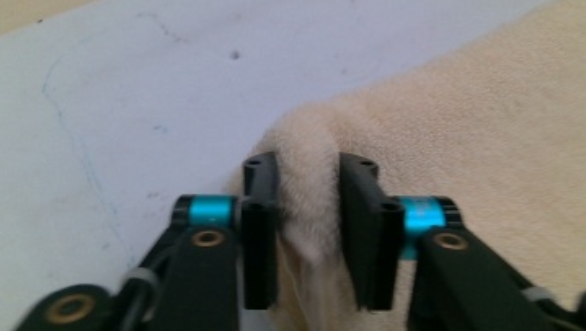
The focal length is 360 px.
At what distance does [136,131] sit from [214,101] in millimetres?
39

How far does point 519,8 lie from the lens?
21.7 cm

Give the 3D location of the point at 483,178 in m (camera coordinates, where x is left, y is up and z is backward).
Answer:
(-0.081, -0.006, -0.154)

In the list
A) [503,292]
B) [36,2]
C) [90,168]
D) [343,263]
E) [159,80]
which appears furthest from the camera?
[36,2]

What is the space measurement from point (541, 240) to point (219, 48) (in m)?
0.172

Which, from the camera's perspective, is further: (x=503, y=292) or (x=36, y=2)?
(x=36, y=2)

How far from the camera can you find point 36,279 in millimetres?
125

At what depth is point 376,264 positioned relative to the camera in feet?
0.261

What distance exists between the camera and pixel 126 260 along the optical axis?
5.12 inches

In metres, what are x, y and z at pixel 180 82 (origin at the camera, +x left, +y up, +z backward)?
(0.058, 0.042, -0.178)

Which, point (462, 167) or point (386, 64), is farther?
point (386, 64)

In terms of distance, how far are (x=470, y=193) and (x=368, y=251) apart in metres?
0.089

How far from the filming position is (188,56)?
0.188 meters

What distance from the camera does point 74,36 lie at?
0.194 meters

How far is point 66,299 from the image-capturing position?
5.5cm

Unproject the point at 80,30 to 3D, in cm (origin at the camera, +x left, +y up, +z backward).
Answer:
(12.3, 7.9, -19.7)

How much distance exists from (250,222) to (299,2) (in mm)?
177

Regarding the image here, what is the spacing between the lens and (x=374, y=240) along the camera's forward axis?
80 mm

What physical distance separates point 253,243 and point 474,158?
12.1cm

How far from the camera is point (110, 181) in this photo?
0.147 m

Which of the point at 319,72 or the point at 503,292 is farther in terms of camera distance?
the point at 319,72

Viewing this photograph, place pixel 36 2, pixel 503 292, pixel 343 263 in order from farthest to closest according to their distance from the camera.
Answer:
pixel 36 2, pixel 343 263, pixel 503 292

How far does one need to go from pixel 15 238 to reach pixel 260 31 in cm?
15.4
